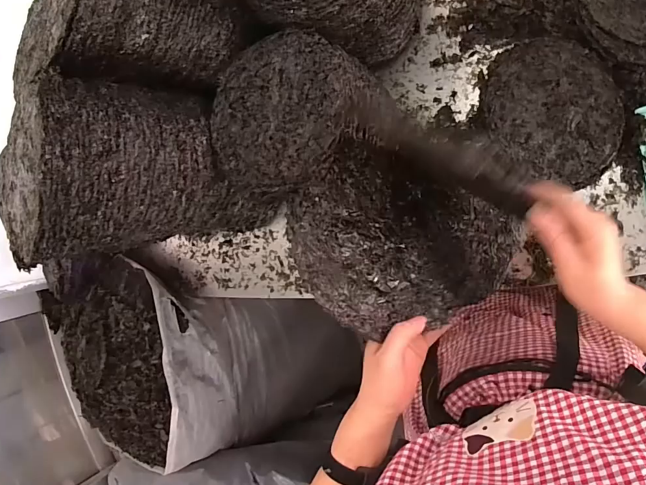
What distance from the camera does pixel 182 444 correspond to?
72.5 centimetres

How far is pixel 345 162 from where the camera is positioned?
39.8cm

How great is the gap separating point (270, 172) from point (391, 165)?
143mm

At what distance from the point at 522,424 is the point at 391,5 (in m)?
0.508

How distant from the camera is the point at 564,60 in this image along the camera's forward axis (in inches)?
16.83

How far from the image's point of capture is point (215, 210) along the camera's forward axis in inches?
21.94

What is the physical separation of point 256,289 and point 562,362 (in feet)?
1.817

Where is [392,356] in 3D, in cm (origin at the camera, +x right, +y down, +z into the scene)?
(5.6, 9.9, 33.1)

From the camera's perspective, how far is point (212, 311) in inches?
34.53

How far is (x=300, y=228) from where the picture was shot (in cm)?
36.5

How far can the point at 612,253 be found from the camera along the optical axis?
0.822 ft

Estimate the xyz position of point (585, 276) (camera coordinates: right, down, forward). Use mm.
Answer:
(199, 30, 259)

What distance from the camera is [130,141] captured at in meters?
0.402

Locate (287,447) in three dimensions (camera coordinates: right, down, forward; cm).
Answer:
(-10.6, 44.3, 79.3)

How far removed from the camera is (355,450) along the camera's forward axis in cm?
33.9
